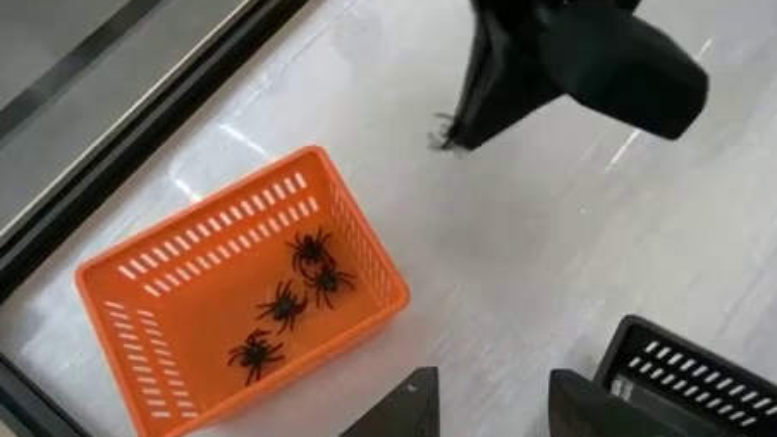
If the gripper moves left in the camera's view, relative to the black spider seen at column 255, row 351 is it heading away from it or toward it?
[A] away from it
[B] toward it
B
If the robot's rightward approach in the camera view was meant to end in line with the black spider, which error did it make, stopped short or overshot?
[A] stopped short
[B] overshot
B
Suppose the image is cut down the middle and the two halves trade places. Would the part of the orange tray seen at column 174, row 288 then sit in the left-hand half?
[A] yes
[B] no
B
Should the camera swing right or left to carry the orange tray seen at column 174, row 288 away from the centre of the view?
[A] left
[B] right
B
